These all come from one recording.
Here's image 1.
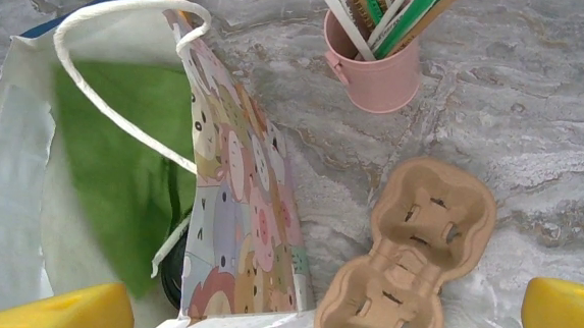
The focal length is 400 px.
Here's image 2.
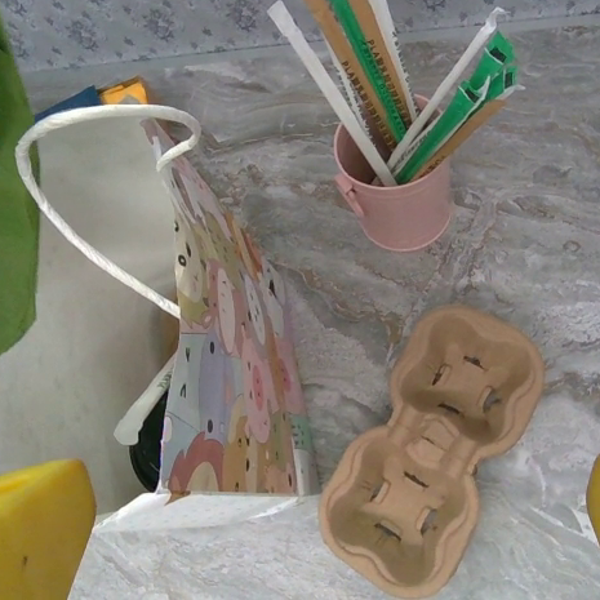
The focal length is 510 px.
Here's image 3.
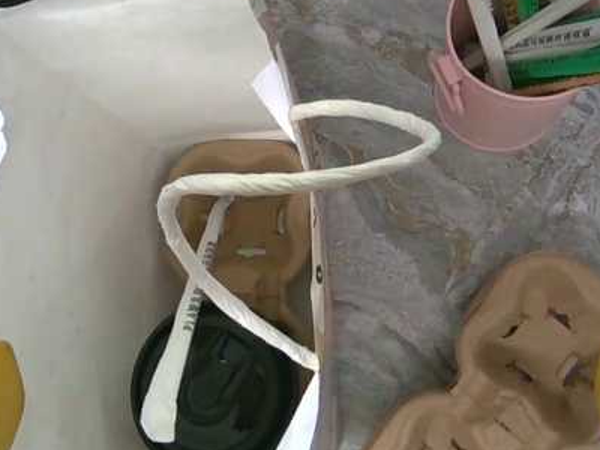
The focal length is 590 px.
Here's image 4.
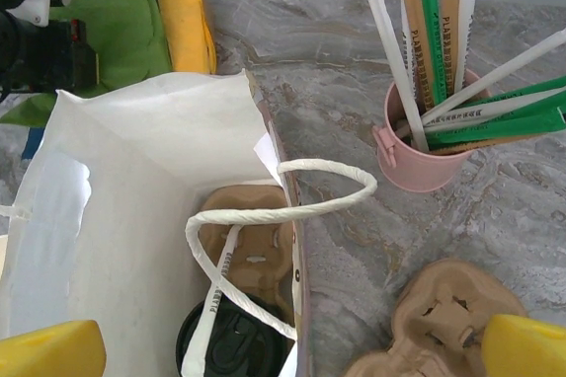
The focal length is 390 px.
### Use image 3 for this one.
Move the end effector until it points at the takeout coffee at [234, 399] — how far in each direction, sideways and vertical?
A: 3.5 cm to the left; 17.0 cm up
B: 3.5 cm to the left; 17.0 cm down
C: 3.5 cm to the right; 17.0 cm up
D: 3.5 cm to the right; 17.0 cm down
B

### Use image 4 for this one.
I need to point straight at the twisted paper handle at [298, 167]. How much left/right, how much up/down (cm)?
0.3 cm to the right; 0.9 cm up.

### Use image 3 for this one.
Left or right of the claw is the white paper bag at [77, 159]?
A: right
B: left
B

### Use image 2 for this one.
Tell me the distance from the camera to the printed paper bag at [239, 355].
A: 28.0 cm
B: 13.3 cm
A

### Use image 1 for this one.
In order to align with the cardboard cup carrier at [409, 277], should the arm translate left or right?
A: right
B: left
A

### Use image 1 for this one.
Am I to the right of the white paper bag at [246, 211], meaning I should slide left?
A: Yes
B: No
A

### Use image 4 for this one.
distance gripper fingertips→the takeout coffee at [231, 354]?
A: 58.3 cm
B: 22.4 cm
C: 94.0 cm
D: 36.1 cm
B

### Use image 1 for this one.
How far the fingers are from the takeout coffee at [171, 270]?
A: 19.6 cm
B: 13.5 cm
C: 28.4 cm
C

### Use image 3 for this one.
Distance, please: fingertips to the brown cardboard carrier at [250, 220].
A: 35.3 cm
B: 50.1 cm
A

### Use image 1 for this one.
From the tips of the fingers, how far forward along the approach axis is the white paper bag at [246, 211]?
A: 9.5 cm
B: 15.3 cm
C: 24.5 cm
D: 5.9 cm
B

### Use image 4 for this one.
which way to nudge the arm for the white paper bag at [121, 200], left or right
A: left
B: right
A

